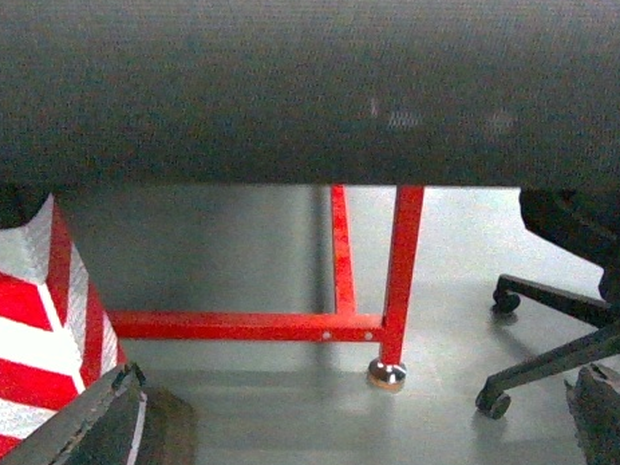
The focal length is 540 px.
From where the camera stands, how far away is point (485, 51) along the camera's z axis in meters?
0.209

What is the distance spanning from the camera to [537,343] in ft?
3.879

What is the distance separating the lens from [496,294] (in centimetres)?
127.9

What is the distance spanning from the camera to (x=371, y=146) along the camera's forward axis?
0.224 m

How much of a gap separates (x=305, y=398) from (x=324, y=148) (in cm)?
89.0

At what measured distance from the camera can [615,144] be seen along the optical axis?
22.2cm

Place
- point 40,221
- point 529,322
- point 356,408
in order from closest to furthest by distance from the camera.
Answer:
point 40,221 < point 356,408 < point 529,322

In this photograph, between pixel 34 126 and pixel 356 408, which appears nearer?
pixel 34 126

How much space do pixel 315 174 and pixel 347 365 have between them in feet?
3.077

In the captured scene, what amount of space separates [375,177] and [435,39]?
0.198ft

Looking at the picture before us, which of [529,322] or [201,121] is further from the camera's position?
[529,322]

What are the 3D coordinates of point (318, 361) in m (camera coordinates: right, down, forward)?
(0.016, 0.274, 1.126)

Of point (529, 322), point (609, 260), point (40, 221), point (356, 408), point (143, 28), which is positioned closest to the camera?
point (143, 28)

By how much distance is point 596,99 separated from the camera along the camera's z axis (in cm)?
21.3

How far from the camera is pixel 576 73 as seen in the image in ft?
0.686

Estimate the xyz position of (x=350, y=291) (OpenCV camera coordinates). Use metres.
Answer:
(0.082, 0.123, 1.108)

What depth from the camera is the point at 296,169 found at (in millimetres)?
229

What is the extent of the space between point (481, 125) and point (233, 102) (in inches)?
3.95

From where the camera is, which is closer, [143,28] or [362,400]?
[143,28]

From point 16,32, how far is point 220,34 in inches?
3.04

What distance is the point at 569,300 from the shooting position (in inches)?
43.85

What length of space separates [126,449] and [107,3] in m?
0.171

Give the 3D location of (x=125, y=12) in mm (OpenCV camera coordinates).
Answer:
(-69, -82, 203)
